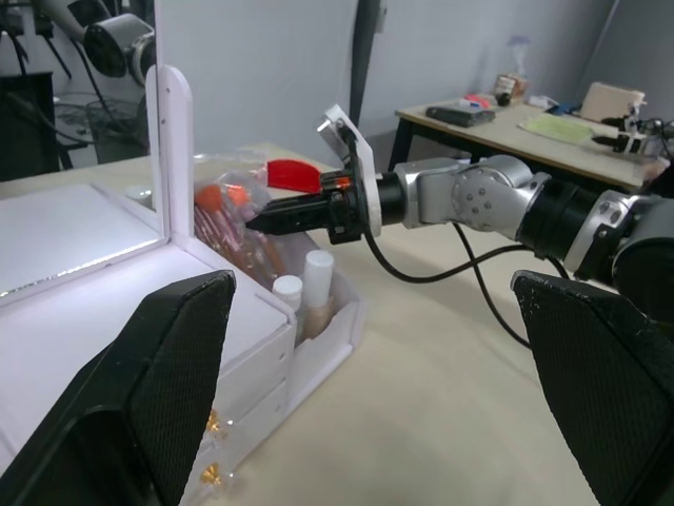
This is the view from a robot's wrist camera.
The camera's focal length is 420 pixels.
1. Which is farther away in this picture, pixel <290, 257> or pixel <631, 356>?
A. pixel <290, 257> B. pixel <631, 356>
A
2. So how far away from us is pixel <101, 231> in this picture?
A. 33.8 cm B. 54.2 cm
A
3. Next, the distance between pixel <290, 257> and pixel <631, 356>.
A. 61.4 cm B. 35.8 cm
B
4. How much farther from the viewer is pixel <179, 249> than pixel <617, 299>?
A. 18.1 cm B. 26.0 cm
B
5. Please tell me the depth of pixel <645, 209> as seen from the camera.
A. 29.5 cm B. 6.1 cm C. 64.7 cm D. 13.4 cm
A
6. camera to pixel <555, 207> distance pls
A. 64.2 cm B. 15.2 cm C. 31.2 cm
C
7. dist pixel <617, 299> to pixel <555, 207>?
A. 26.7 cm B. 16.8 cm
A
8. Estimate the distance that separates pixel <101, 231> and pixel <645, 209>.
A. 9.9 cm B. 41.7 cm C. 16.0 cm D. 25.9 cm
B
